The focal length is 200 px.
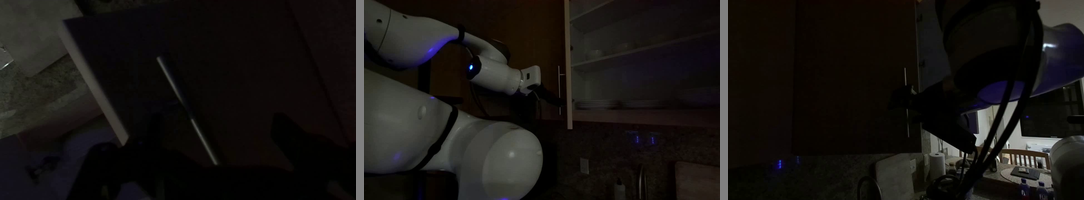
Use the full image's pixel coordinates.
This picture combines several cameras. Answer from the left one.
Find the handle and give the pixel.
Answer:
(193, 122)

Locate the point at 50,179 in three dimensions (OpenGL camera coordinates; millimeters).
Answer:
(-401, -250, -638)

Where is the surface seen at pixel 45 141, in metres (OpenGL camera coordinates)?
(-0.415, -0.128, -0.638)

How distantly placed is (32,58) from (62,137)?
0.375 metres

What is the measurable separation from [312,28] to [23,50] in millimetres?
963

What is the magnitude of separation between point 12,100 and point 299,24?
114.2cm

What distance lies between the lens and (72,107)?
549mm

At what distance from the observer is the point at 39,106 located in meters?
0.924

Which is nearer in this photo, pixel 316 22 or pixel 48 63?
pixel 316 22

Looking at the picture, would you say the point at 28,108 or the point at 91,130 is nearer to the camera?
the point at 91,130

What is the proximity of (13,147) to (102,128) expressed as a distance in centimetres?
24.0

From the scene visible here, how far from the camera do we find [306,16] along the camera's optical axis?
381 mm

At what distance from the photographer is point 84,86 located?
2.793ft

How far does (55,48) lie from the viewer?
30.62 inches

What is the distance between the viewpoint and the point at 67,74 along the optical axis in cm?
84.7

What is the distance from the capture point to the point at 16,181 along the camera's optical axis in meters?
0.540

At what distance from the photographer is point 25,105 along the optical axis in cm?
93.3

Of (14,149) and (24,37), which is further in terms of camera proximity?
(24,37)
